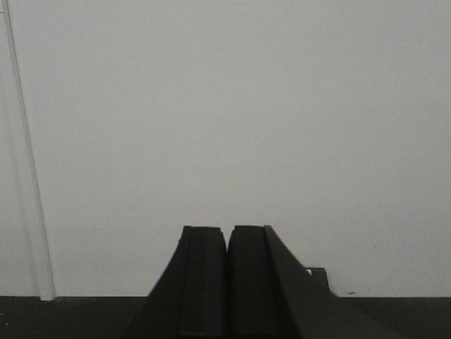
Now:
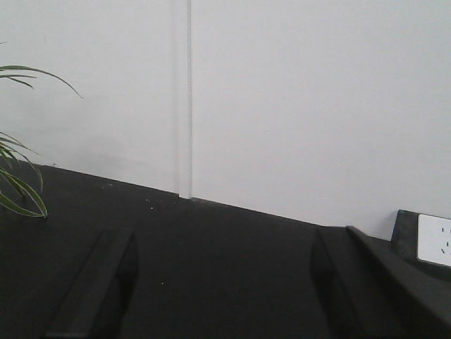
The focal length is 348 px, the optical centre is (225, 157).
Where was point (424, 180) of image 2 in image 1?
hidden
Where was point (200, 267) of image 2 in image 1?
out of view
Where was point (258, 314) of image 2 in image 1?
out of view
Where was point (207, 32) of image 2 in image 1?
[43, 132]
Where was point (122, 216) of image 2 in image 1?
out of view
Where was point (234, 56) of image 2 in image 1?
[76, 152]
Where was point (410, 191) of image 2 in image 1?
hidden
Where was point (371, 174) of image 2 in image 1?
hidden
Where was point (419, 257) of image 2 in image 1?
hidden
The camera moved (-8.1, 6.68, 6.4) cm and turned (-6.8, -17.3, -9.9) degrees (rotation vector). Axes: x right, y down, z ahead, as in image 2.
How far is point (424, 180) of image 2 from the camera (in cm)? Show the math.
Match in image 1: hidden, so can't triangulate
Depth: about 60.6 cm
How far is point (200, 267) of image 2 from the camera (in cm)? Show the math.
Match in image 1: out of view, so can't triangulate
Depth: about 56.6 cm
